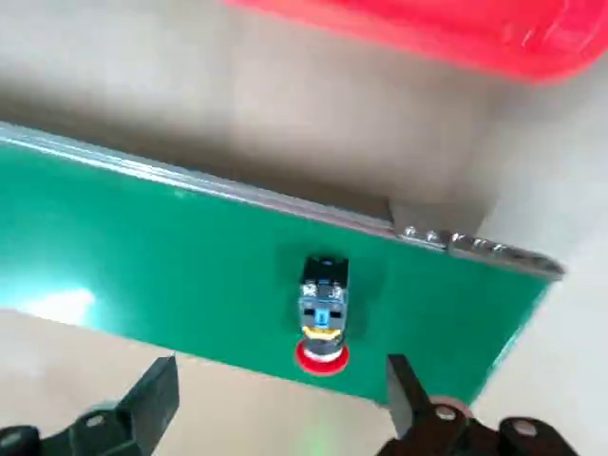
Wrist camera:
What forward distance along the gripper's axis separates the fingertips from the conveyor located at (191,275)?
11.3 cm

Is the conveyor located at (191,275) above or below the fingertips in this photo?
above

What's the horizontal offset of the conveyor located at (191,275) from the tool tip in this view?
left: 7.5 cm

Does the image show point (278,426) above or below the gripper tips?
below

